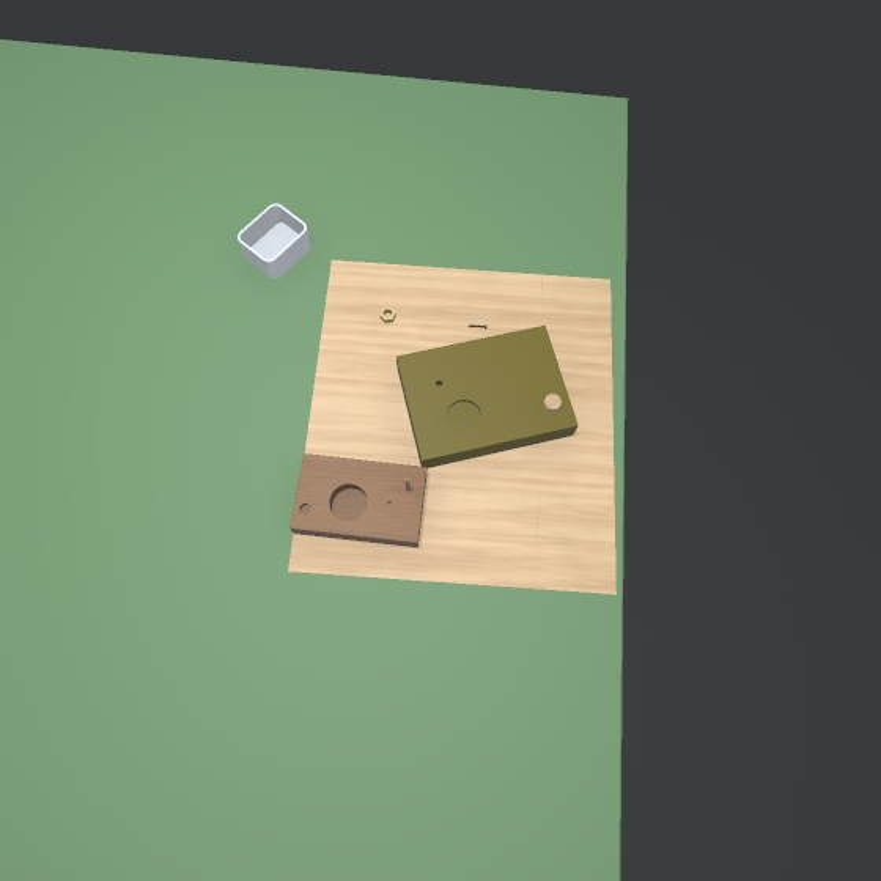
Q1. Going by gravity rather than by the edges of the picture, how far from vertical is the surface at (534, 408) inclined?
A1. 90°

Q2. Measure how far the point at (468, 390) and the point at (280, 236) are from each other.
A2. 30.8 cm

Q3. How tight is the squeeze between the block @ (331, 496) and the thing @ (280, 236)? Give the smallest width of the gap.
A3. 23.1 cm

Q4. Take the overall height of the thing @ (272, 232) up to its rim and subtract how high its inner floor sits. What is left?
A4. 3.2 cm

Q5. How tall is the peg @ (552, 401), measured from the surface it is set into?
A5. 0.9 cm

